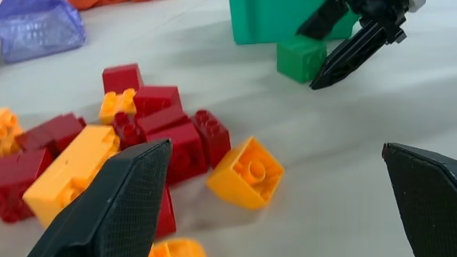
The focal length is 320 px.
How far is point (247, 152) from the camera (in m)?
0.210
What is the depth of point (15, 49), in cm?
42.3
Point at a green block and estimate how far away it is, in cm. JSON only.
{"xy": [301, 59], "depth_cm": 30.8}
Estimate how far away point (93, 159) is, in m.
0.196
